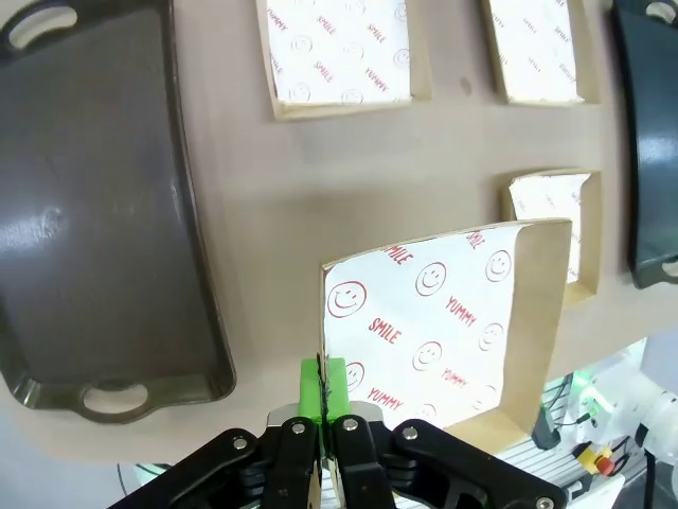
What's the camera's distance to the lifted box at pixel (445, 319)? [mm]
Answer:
roughly 164 mm
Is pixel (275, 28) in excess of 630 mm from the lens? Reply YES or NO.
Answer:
NO
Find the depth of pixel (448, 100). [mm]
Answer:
roughly 326 mm
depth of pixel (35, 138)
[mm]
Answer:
roughly 273 mm
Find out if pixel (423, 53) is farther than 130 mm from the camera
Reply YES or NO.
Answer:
YES
